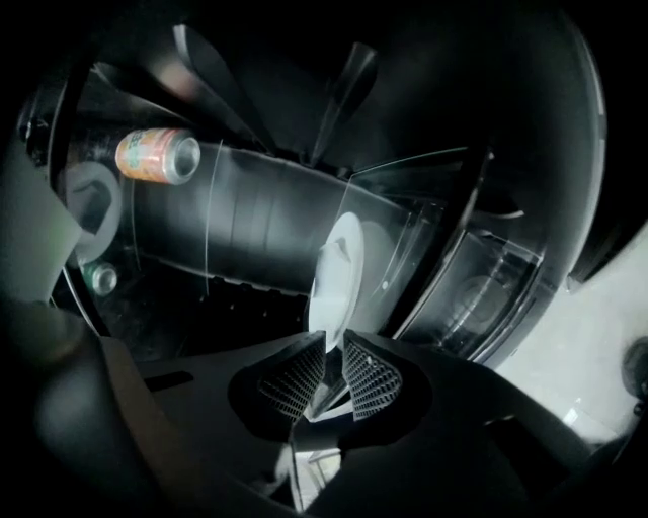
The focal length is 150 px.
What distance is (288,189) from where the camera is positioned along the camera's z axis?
0.845 ft

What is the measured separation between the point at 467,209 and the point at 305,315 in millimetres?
332

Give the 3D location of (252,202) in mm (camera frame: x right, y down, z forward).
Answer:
(-146, -103, 256)

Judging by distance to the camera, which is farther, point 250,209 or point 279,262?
point 279,262

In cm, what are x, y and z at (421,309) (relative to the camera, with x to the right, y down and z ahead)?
(17.9, 10.1, 27.1)

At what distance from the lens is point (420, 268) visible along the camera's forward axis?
0.227 ft

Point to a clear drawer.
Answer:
(475, 294)

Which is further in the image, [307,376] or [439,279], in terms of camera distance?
[439,279]

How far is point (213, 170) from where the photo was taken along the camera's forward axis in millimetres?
214

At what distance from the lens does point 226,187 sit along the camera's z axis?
233 millimetres

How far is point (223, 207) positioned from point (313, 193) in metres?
0.175

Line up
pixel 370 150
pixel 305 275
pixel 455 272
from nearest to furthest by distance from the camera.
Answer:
pixel 370 150, pixel 455 272, pixel 305 275

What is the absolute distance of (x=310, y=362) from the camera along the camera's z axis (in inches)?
3.42

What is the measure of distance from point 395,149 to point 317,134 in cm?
6.8

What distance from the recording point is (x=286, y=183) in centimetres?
25.2

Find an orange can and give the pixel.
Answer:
(157,155)

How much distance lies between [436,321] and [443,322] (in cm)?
3.7

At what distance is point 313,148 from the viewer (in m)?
0.152

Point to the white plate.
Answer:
[336, 266]

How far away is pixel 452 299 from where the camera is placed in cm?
28.5
